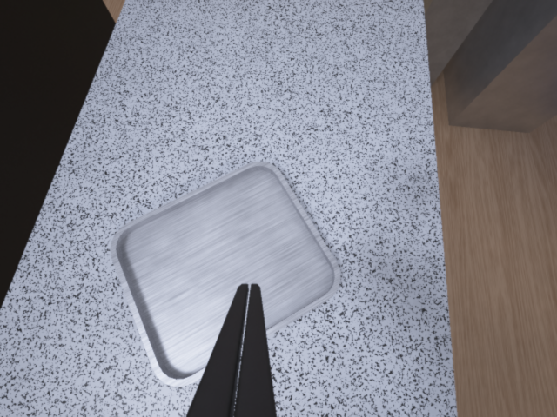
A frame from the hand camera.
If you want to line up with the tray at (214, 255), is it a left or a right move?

left

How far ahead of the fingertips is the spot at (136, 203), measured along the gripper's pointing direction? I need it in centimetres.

24.7

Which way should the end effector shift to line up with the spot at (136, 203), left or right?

left

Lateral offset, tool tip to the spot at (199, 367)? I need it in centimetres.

7.5 left

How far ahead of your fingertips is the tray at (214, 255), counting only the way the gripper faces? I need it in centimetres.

19.5

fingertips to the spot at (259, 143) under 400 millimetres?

Yes.

